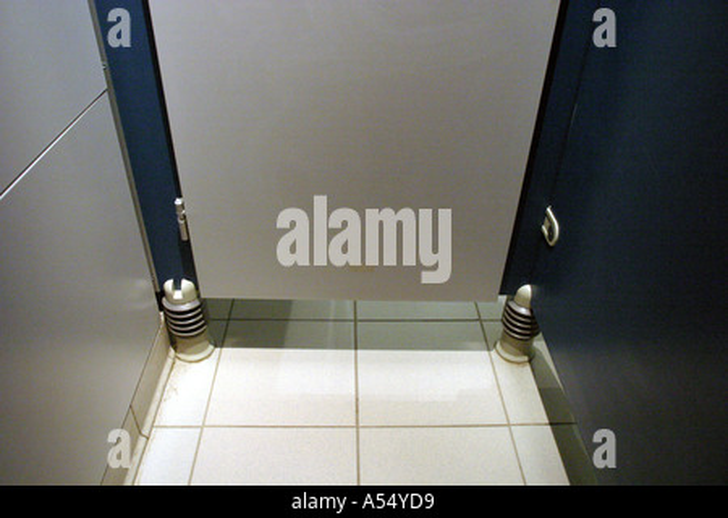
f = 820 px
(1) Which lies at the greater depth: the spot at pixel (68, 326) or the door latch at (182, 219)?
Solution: door latch at (182, 219)
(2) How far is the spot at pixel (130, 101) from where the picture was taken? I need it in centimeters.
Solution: 139
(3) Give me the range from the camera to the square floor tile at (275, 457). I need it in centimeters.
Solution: 150
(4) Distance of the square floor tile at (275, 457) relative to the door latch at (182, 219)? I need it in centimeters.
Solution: 46
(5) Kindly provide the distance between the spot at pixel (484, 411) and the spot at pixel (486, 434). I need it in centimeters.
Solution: 6
